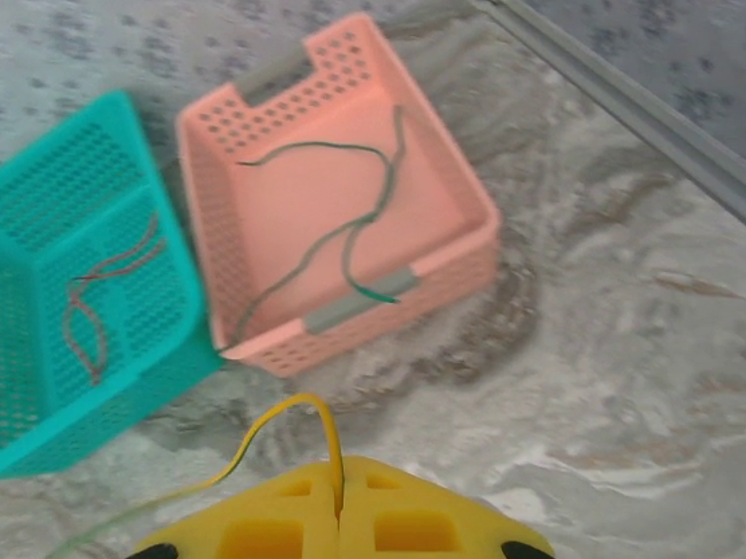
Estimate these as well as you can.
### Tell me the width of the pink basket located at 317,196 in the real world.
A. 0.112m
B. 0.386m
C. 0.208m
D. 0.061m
C.

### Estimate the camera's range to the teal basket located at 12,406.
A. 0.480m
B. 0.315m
A.

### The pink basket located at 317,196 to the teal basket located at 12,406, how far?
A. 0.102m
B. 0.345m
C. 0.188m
B.

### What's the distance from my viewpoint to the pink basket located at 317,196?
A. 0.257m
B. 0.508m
B.

